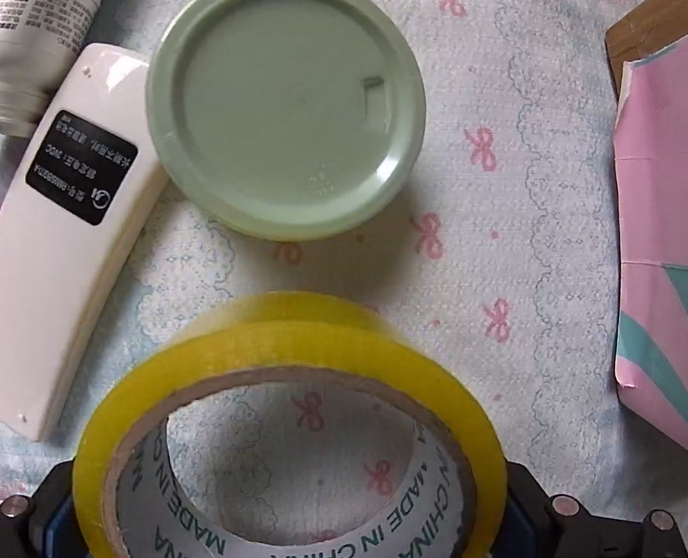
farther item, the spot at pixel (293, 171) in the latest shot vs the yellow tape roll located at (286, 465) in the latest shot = the yellow tape roll located at (286, 465) in the latest shot
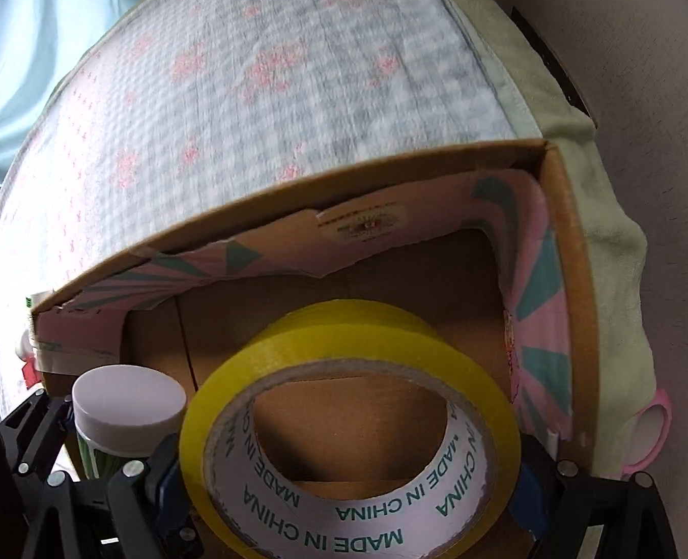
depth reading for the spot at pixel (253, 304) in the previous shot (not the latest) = 0.08 m
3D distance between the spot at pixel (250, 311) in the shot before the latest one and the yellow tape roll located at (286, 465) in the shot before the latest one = 0.09 m
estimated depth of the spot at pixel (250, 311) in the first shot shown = 0.07 m
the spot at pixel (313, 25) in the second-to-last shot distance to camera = 0.08 m
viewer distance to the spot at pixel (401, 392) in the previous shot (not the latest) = 0.07 m
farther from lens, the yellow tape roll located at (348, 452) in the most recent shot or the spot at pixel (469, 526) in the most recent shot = the yellow tape roll located at (348, 452) in the most recent shot
